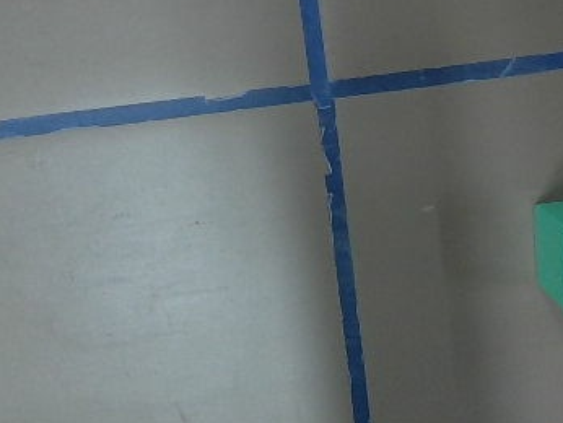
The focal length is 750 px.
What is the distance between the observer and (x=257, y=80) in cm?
40.4

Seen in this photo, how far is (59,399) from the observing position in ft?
1.480

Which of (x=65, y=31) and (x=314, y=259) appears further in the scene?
(x=314, y=259)

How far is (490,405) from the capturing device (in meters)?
0.456

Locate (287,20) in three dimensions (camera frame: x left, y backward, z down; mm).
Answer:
(-3, -396, -101)

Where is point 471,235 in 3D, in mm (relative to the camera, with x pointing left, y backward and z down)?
(-109, -427, 14)

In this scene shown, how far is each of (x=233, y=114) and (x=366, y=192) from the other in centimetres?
8.6

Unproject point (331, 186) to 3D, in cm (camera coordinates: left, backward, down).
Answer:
(-2.8, -41.9, -1.4)

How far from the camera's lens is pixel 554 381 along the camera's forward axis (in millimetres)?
452

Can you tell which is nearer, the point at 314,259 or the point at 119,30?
the point at 119,30

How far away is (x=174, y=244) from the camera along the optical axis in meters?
0.427

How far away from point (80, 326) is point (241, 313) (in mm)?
91

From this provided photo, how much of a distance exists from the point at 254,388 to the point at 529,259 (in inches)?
7.01

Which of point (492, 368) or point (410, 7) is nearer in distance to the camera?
point (410, 7)

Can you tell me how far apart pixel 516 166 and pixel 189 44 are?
19.2 cm

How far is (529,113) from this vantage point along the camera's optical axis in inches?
16.11

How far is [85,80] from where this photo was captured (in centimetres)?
40.3

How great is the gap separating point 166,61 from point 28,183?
0.328ft

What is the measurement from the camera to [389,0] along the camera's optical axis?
0.393 meters

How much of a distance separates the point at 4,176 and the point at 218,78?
12.6cm

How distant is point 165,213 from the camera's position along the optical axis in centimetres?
42.3
